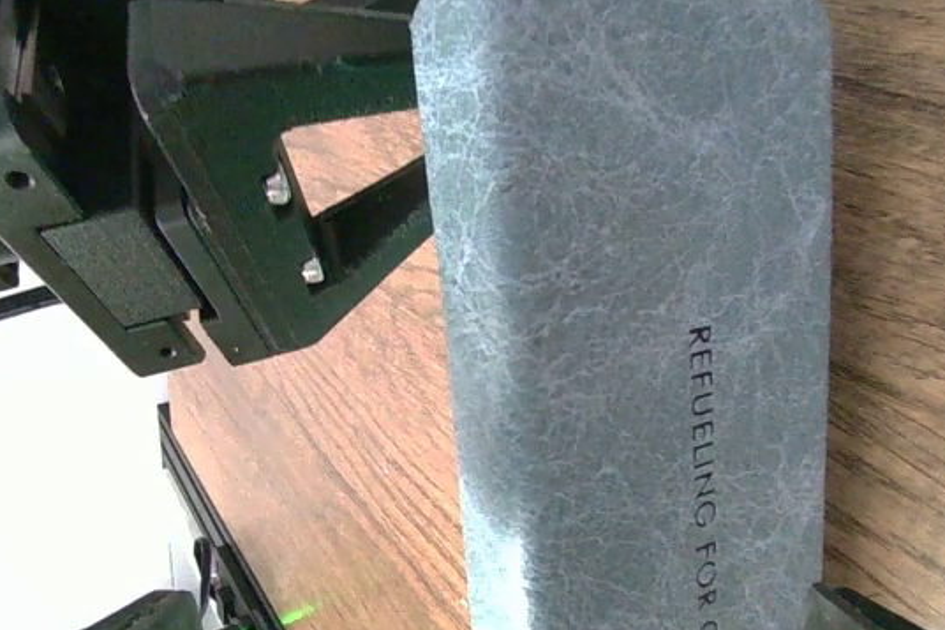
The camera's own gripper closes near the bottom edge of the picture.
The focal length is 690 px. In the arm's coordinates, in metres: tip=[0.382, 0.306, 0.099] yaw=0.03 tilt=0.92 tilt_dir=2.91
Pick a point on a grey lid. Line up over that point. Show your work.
Grey lid: at (633, 362)
Where the gripper would land: (511, 622)
Error right in the image ≈ 0.005 m
Error up in the image ≈ 0.036 m
Image right, in the arm's axes = (cos(yaw), sin(yaw)) = (cos(0.03), sin(0.03)) = (1.000, 0.030)
Image up, in the arm's axes = (-sin(yaw), cos(yaw)) = (-0.030, 1.000)
Move = error right × image right + error up × image up = 0.005 × (1.000, 0.030) + 0.036 × (-0.030, 1.000) = (0.004, 0.036) m
New position = tip + move = (0.382, 0.306) + (0.004, 0.036) = (0.386, 0.342) m
Distance to move = √(0.004² + 0.036²) = 0.036 m
Lined up to begin with (within 0.02 m)? 0.036 ≥ 0.02, so no
